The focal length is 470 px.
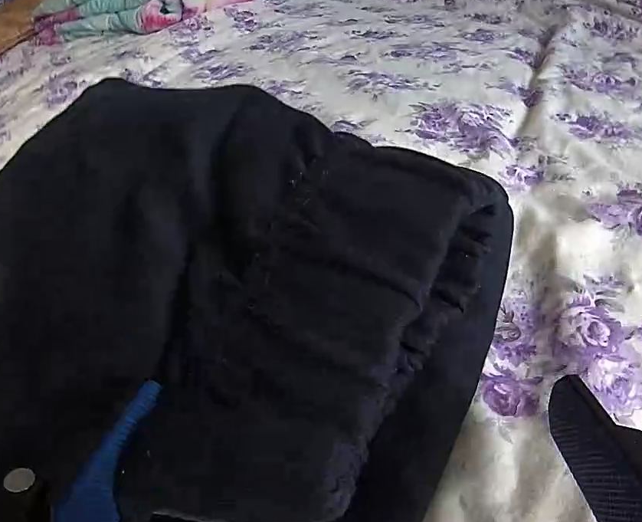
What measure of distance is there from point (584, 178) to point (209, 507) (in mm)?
224

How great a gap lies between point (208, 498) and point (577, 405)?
8.3 cm

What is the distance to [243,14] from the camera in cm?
57.3

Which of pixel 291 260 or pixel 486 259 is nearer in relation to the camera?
pixel 291 260

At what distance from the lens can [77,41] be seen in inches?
23.71

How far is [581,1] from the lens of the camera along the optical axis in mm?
484

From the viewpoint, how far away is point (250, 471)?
0.093 m

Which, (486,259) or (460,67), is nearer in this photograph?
(486,259)

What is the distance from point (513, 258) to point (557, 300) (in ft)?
0.092

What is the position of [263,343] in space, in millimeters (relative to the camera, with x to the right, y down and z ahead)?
(-14, 20, 113)

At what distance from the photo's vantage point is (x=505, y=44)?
0.407 m

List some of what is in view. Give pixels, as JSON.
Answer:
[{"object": "pants", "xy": [236, 308]}]

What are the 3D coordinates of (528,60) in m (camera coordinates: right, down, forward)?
(0.186, -0.182, 0.368)

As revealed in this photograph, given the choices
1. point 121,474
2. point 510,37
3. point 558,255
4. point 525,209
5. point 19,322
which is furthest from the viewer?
point 510,37

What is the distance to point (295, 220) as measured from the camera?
13.0 cm

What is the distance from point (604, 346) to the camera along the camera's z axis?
0.137 metres

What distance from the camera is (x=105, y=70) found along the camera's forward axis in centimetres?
42.5

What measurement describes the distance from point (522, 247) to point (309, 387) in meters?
0.121
